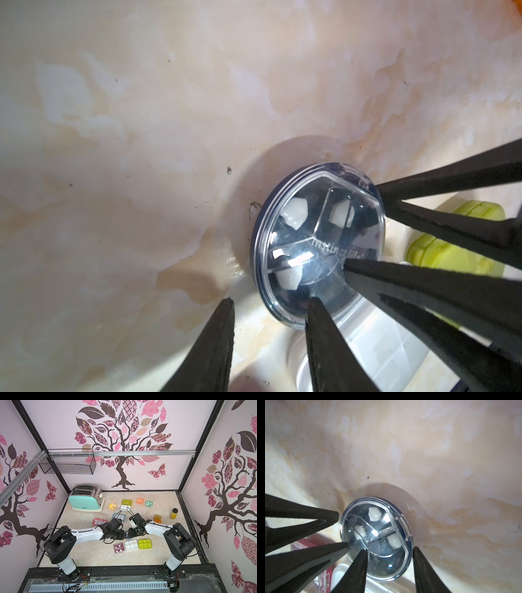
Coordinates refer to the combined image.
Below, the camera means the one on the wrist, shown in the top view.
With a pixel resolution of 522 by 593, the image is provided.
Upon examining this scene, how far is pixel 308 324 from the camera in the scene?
0.297ft

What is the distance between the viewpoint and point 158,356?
0.095 metres

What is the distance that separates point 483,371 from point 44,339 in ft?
0.505

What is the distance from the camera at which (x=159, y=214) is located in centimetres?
8.7

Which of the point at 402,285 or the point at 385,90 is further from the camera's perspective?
the point at 385,90

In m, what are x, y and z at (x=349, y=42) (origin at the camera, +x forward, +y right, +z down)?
(0.114, 0.047, -0.077)

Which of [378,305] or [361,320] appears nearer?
[378,305]

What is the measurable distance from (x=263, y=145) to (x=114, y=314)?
8.7cm

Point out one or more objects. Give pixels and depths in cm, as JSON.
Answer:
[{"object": "round pillbox", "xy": [317, 237], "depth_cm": 10.7}]

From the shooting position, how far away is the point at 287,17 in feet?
0.322

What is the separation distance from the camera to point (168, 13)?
0.080 meters

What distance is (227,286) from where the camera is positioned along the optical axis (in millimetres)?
103

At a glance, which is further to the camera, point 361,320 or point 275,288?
point 361,320

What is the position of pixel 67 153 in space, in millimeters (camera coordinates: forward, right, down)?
(73, -64, -13)

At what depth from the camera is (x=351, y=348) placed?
0.376 feet

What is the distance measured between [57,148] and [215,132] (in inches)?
2.07

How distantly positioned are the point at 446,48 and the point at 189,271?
21.0 centimetres

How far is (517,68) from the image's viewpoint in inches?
7.54
